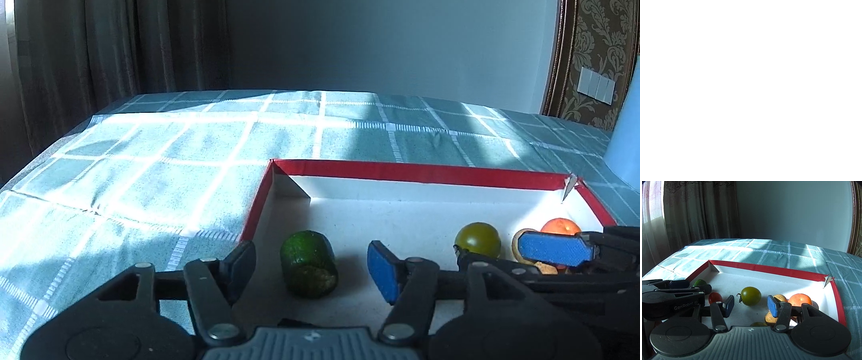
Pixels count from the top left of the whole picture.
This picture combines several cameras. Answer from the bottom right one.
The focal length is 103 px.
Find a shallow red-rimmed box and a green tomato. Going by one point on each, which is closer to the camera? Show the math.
Shallow red-rimmed box: at (765, 267), depth ≈ 23.1 cm
Green tomato: at (751, 295), depth ≈ 14.6 cm
Depths: 14.6 < 23.1
Closer to the camera: green tomato
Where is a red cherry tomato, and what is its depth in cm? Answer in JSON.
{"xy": [715, 297], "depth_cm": 16.8}
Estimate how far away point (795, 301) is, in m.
0.147
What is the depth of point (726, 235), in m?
1.119
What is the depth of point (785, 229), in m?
0.913
